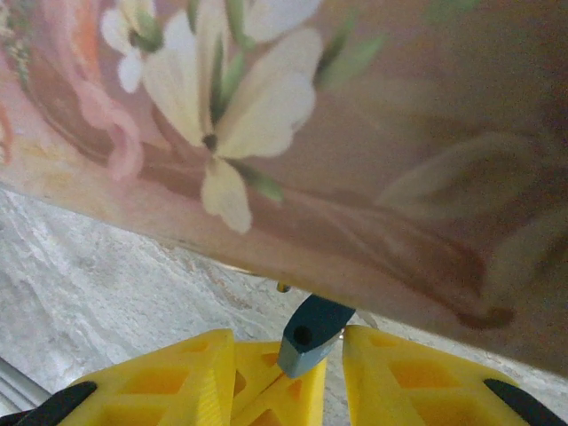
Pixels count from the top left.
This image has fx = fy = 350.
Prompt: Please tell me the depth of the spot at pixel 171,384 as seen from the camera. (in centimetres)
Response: 7.3

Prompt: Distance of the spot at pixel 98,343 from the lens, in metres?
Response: 0.264

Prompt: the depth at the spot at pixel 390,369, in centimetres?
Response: 6.9

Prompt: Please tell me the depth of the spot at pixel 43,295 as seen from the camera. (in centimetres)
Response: 30.3

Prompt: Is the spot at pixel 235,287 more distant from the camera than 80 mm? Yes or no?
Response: yes

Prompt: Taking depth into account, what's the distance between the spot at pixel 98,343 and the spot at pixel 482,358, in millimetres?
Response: 263

